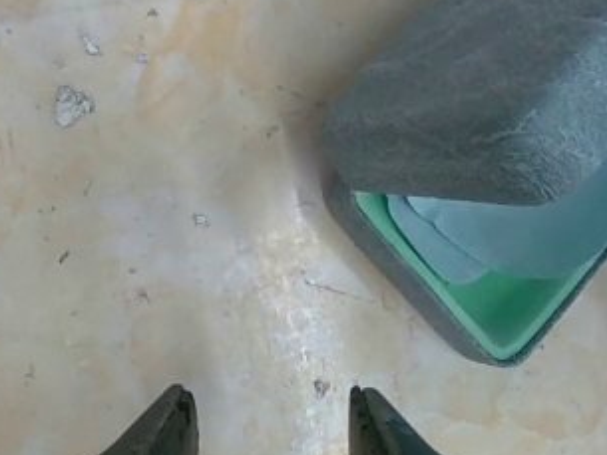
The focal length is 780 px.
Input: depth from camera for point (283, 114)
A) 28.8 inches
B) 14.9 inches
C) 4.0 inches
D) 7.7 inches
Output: D
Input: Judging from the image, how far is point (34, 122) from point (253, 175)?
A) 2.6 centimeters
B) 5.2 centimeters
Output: B
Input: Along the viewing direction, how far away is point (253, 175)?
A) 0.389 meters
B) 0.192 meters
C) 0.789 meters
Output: B
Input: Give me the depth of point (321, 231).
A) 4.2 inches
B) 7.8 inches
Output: B
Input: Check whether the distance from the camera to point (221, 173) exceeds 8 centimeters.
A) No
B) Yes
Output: B
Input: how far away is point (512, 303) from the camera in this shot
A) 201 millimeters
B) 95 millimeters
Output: A
